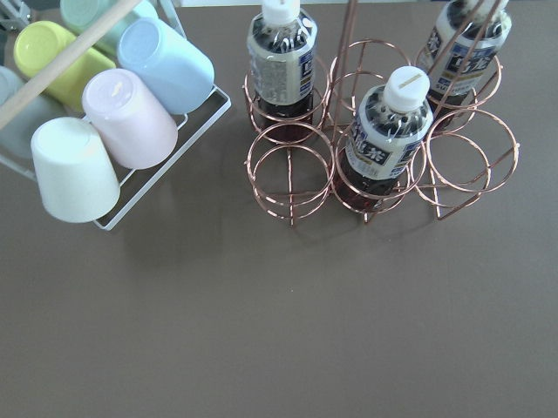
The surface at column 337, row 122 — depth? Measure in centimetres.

~52.5 centimetres

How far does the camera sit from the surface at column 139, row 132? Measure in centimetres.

~38.3 centimetres

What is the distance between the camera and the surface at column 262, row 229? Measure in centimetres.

~49.5 centimetres

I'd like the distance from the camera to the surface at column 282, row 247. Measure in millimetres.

~488 millimetres

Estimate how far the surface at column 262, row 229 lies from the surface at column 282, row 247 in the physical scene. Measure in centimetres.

~3.3 centimetres

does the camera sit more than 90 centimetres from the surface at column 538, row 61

no

